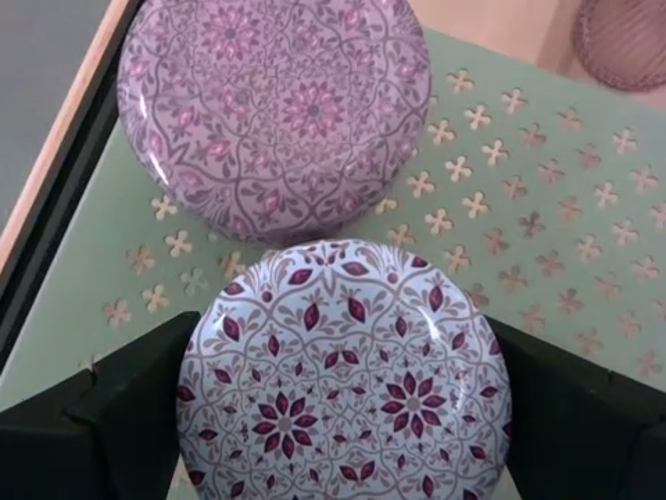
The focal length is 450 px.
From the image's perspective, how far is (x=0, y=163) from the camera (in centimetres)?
105.2

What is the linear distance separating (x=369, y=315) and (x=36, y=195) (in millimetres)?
222

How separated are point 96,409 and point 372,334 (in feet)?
0.14

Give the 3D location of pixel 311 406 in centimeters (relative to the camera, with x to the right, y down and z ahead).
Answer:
(-0.4, 2.7, 7.6)

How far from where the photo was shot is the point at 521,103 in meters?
0.14

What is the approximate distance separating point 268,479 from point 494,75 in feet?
0.42

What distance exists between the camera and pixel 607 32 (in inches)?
10.35

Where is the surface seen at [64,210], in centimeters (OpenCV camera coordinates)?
(-14.5, -2.1, 23.1)

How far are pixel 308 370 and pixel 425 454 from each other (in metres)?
0.02

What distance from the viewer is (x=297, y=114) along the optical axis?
0.08m

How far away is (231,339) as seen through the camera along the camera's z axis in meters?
0.08

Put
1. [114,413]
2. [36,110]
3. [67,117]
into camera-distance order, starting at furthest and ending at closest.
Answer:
[36,110]
[67,117]
[114,413]

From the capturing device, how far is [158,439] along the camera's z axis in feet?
0.25

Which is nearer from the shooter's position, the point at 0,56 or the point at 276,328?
the point at 276,328

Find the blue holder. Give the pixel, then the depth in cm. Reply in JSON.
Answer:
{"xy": [344, 368], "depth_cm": 7.7}

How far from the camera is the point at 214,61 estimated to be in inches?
3.21

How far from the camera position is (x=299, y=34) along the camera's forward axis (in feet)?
0.27

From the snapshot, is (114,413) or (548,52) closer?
(114,413)

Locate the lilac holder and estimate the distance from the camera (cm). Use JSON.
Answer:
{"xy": [275, 111], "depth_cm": 8.1}
